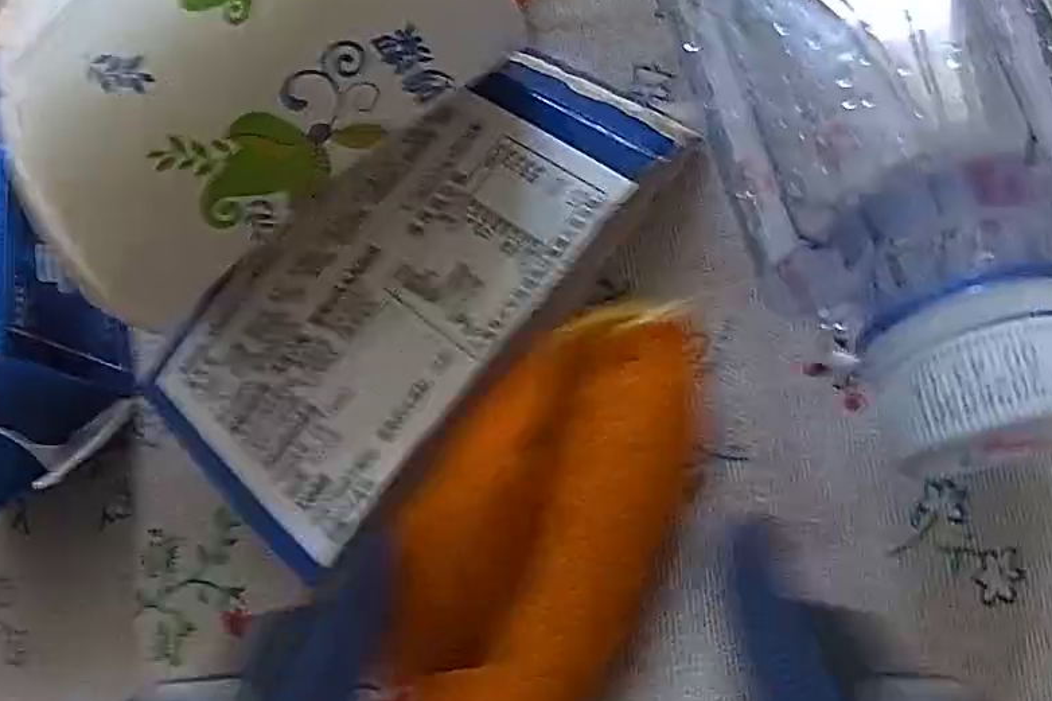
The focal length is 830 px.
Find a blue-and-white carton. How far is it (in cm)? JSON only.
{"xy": [323, 362], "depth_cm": 13.5}
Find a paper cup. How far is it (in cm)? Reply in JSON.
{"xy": [189, 70], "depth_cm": 10.7}
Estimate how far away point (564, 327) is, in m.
0.13
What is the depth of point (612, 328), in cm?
12.6
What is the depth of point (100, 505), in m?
0.16
